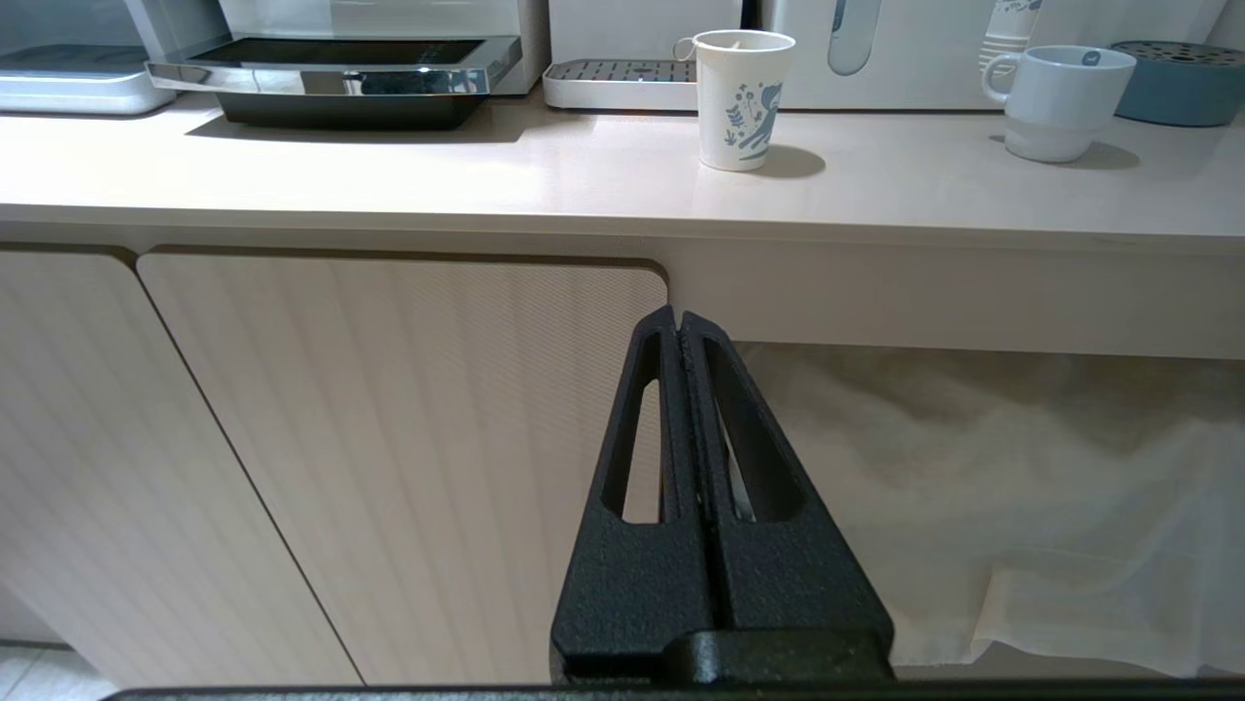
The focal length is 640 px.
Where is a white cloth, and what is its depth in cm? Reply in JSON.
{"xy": [1026, 475], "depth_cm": 70.6}
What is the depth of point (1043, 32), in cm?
58.2
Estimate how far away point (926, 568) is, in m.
0.759
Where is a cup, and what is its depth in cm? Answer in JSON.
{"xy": [1070, 84], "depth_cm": 47.6}
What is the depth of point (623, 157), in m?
0.526
